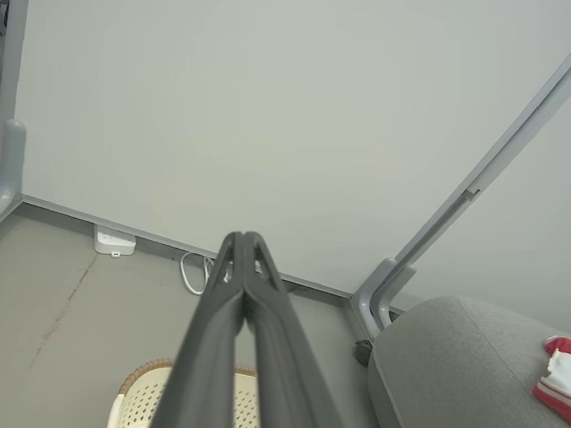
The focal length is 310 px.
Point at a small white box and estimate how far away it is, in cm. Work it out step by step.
Location: (115, 243)
Edge pixels: (94, 238), (134, 249)
Apparent size = √((134 - 94)² + (249 - 238)²) = 41 px
Actual size ≈ 9.6 cm
Distance = focal length × actual size / apparent size = 310 × 9.6 / 41 = 72.6 cm
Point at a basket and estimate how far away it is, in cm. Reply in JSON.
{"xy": [149, 376], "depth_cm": 43.0}
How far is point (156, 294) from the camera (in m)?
0.73
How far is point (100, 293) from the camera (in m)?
0.67
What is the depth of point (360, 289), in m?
0.93
